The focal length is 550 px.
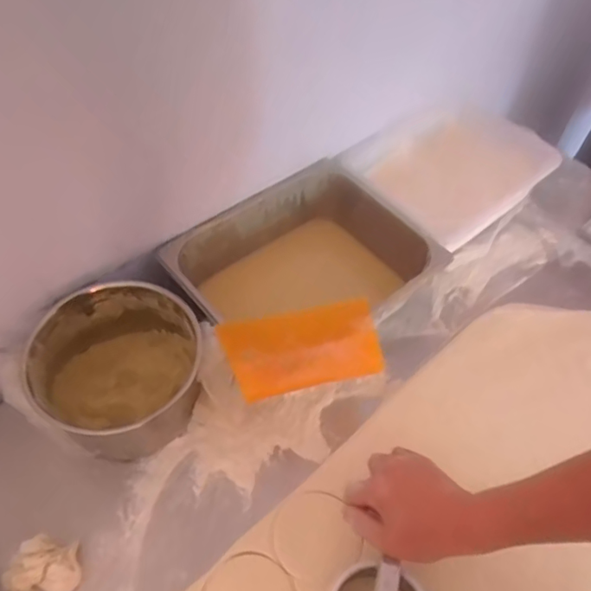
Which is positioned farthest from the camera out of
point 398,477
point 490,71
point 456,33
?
point 490,71

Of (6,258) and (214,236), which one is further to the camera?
(214,236)

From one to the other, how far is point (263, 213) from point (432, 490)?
0.47m

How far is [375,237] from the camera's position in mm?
889

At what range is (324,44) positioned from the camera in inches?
56.12

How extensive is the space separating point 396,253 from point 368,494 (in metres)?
0.41

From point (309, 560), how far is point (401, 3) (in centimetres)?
115.6

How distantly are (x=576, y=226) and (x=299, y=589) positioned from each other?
2.508ft

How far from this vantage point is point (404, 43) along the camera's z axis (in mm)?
1411

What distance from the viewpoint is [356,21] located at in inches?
51.98

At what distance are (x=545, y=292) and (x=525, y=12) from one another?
727mm

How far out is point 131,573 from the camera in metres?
0.60

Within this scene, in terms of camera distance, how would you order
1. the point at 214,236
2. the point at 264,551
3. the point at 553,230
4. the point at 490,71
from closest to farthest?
1. the point at 264,551
2. the point at 214,236
3. the point at 553,230
4. the point at 490,71

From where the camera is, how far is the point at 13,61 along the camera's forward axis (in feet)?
2.17

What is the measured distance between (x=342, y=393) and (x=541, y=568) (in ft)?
1.00

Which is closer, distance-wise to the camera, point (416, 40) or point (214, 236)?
point (214, 236)

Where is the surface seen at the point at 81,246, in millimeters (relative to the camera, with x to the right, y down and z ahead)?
(-275, -63, 714)

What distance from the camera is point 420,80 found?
159.8 cm

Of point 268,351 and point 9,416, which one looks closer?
point 268,351

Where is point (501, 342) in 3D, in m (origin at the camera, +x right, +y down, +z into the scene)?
(0.292, 0.066, 0.779)

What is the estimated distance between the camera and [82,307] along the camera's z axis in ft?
2.29

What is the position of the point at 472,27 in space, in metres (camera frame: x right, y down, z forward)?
(0.418, -0.631, 1.302)

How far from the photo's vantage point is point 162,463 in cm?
67.7
